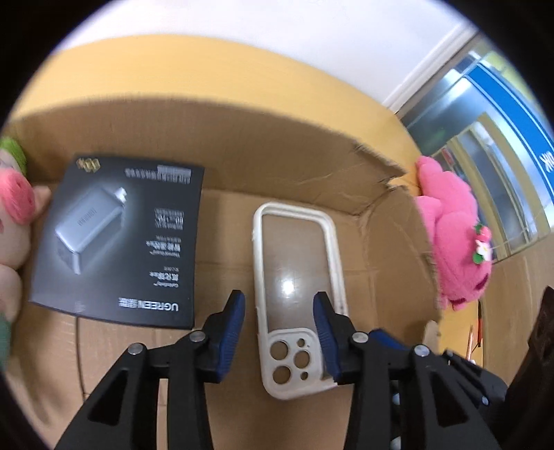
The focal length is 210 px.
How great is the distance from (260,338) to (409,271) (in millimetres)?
136

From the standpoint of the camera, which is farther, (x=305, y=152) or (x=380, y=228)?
(x=380, y=228)

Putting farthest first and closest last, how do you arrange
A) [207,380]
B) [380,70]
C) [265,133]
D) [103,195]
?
[380,70], [265,133], [103,195], [207,380]

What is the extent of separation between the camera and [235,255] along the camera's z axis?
0.502 ft

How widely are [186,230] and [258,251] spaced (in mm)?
63

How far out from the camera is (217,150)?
0.133 m

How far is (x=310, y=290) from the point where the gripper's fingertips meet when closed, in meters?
0.045

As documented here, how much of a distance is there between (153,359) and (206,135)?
5.02 inches

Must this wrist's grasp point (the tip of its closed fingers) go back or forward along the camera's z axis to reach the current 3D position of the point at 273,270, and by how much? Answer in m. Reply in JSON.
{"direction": "forward", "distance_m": 0.030}

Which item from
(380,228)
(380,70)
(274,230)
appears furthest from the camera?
(380,70)

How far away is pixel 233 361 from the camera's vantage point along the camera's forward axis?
0.123 meters

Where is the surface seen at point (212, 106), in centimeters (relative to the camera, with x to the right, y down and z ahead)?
(-3.9, -7.8, 10.3)

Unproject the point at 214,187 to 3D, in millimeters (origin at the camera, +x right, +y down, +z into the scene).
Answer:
(-52, -42, 164)

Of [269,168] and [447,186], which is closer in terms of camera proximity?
[269,168]

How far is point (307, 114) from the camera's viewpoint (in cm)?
29.6

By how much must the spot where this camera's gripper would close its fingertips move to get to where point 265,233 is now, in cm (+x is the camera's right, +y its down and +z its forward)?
(-1.1, -4.0, 3.9)

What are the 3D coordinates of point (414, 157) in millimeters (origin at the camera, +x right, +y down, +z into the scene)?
(370, -224, 461)

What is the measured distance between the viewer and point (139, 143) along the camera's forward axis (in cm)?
10.9

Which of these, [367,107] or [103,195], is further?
[367,107]

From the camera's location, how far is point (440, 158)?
509 mm

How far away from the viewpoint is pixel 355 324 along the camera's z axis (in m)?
0.173

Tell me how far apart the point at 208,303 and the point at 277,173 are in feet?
0.362

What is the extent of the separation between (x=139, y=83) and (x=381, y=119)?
564mm

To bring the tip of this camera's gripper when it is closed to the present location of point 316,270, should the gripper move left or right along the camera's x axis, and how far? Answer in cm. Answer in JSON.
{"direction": "right", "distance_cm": 3.2}

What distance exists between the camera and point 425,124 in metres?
0.539

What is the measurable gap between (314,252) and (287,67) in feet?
1.481

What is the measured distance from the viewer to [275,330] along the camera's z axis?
14.1 centimetres
